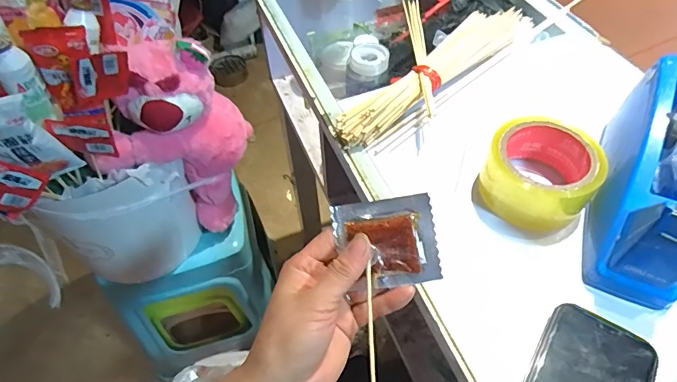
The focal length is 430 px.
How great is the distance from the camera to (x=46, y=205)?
560 mm

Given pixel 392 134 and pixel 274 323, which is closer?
pixel 274 323

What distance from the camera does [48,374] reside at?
1.098m

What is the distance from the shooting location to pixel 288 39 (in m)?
0.607

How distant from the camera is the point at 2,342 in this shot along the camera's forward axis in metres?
1.138

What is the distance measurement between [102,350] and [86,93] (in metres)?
0.840

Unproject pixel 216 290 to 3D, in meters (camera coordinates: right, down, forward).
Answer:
(-0.234, 0.191, 0.833)

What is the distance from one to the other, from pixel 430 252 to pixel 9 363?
4.153ft

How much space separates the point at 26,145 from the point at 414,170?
0.426 m

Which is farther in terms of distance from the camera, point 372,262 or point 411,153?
point 411,153

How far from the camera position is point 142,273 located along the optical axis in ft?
2.407

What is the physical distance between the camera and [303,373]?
10.67 inches

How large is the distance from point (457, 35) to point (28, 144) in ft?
1.766

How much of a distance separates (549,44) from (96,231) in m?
0.685

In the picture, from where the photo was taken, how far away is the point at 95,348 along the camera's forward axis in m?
1.104

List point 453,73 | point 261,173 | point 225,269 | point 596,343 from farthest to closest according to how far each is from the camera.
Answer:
point 261,173, point 225,269, point 453,73, point 596,343

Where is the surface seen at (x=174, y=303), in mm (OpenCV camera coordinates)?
(-325, 223, 860)

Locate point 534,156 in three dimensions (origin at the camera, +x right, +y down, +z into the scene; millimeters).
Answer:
(205, -36, 454)

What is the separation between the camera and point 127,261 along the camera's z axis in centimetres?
68.9

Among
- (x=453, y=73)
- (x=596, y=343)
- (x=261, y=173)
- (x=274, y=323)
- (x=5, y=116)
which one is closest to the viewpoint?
(x=274, y=323)

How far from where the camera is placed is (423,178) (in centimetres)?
47.4

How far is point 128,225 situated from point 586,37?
2.308 ft

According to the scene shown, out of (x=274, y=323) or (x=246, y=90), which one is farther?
(x=246, y=90)
